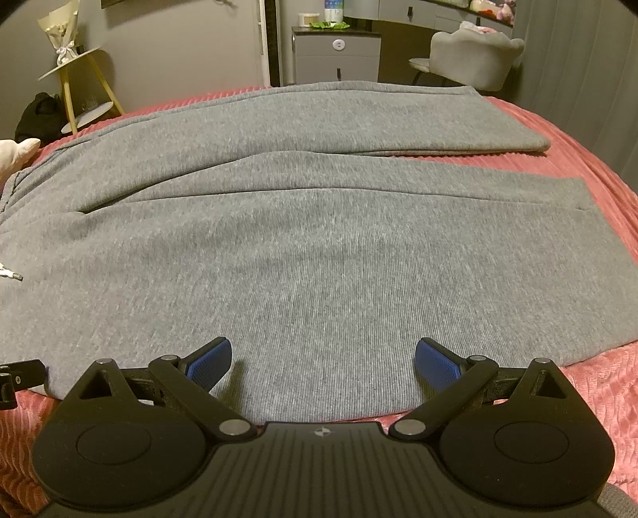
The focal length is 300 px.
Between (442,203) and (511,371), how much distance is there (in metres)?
0.186

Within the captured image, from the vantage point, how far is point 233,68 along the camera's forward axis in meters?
1.416

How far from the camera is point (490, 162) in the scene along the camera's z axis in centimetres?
32.0

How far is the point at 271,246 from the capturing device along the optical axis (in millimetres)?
206

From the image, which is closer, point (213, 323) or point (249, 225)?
point (213, 323)

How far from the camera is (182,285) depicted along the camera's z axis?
7.53 inches

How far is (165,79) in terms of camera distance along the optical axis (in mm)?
1364

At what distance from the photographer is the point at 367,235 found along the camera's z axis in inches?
8.28

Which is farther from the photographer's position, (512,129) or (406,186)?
(512,129)

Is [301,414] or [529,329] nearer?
[301,414]

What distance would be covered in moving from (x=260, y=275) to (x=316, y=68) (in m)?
1.333

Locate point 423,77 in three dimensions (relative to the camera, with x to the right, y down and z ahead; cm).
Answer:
(51.4, -100.3, 121.8)

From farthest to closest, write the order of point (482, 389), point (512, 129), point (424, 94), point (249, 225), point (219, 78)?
point (219, 78) > point (424, 94) > point (512, 129) > point (249, 225) > point (482, 389)

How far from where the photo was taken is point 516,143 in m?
0.328

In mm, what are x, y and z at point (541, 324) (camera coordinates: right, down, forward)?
(157, 37, 167)

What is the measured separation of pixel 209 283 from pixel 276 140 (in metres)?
0.161

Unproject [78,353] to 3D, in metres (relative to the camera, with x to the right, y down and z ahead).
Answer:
(-0.176, 0.058, 0.151)

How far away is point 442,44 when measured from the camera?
0.914 metres

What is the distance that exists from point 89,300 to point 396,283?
235 millimetres

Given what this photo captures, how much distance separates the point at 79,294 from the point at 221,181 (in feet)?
0.525

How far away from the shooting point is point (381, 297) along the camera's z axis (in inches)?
7.21

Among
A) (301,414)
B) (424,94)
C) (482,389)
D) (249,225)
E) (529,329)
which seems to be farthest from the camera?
(424,94)

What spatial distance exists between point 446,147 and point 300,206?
0.208 m
